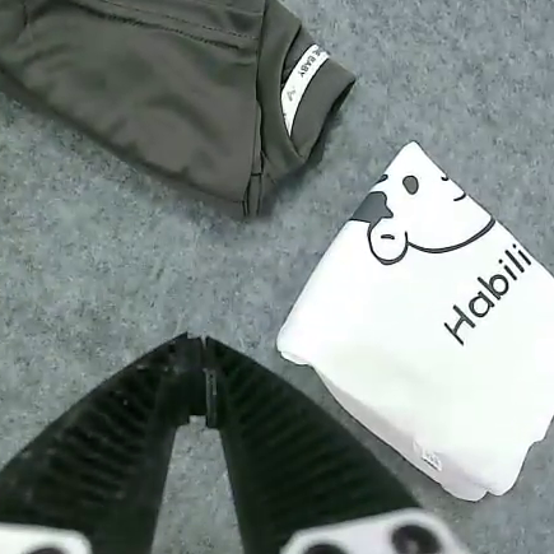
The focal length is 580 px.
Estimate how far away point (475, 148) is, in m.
0.342
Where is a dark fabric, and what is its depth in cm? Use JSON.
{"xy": [167, 66], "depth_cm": 26.8}
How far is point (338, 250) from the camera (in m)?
0.302
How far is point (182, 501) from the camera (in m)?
0.296
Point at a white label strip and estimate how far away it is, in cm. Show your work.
Position in the image: (312, 60)
Edges: (284, 117), (319, 46)
Apparent size = √((319 − 284)² + (117 − 46)²) = 79 px
Actual size ≈ 4.1 cm
Depth = focal length × actual size / apparent size = 580 × 4.1 / 79 = 30.1 cm
